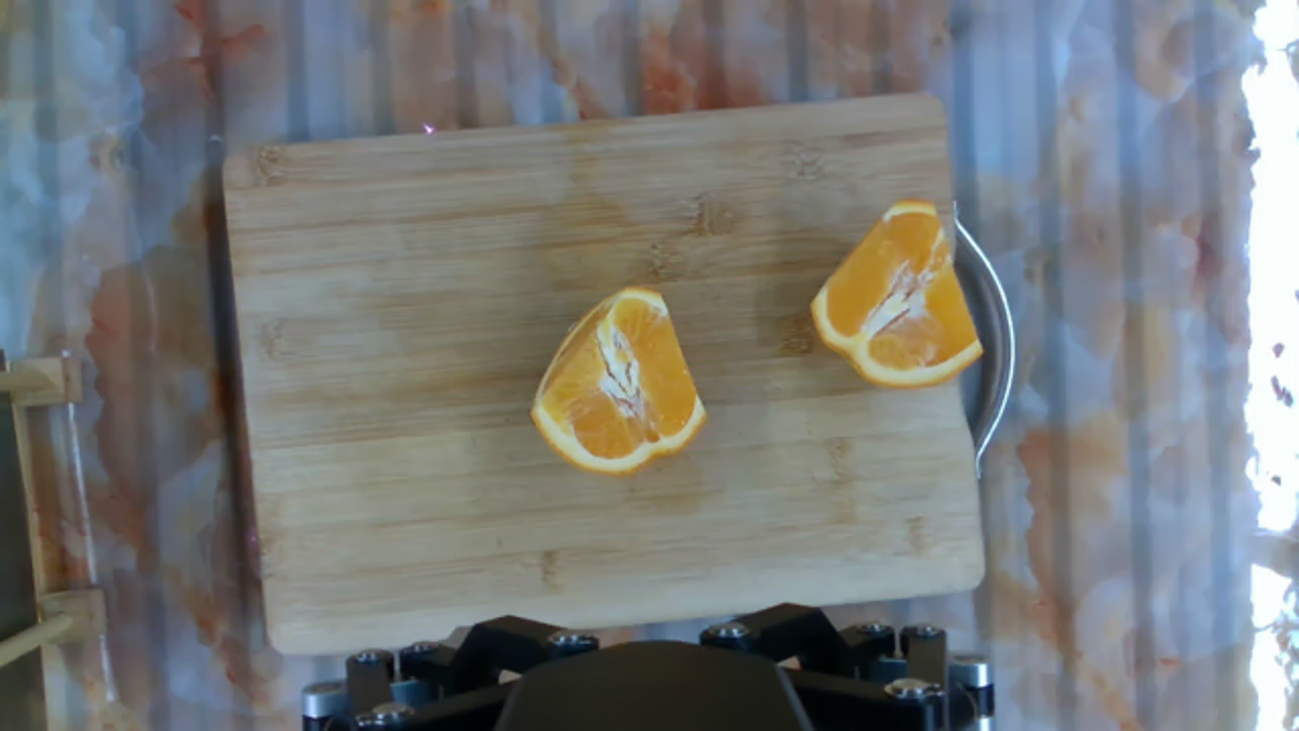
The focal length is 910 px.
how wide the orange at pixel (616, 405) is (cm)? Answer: 6.9
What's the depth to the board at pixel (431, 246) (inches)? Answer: 16.8
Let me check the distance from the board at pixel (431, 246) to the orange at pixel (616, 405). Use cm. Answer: 11.9
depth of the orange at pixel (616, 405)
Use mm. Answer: 391
